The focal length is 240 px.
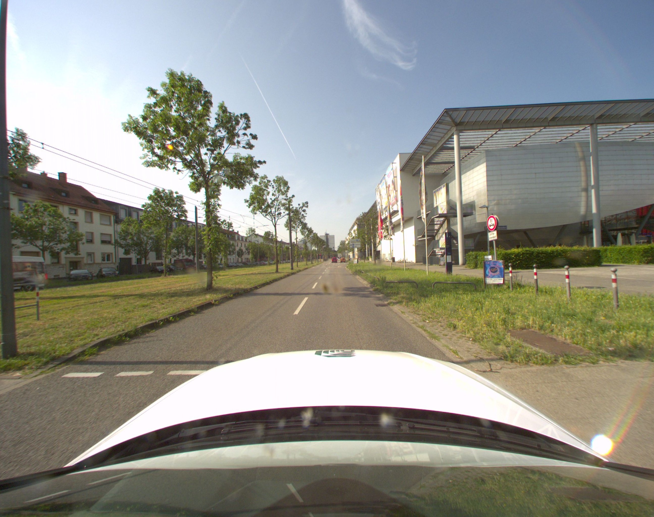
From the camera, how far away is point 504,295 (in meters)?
7.77

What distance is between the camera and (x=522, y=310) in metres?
5.77

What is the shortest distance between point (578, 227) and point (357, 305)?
189 ft

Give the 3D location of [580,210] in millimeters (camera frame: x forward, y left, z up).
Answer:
(29301, -29828, 5451)

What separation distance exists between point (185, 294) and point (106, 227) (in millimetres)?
44119

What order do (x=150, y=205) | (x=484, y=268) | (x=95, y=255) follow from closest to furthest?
1. (x=484, y=268)
2. (x=150, y=205)
3. (x=95, y=255)

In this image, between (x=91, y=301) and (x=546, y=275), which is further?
(x=546, y=275)

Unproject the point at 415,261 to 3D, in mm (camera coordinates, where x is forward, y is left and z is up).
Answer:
(44757, -15346, -733)

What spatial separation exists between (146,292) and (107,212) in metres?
41.0

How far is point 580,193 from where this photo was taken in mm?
29398

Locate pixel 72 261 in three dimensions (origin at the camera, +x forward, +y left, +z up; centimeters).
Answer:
(3483, 3690, -64)

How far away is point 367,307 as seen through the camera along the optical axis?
302 inches

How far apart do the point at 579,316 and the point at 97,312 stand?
12.1 meters

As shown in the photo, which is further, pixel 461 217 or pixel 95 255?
pixel 95 255

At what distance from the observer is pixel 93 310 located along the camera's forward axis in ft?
24.7

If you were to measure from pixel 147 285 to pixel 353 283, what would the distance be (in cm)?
1341

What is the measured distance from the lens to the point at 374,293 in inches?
411

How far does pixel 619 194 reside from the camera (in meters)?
29.5

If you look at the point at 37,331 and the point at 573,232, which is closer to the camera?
the point at 37,331

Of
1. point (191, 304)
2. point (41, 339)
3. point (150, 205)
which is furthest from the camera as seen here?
point (150, 205)

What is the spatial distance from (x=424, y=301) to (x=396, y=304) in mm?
882

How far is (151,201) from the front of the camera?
23.0m

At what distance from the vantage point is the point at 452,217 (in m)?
31.8
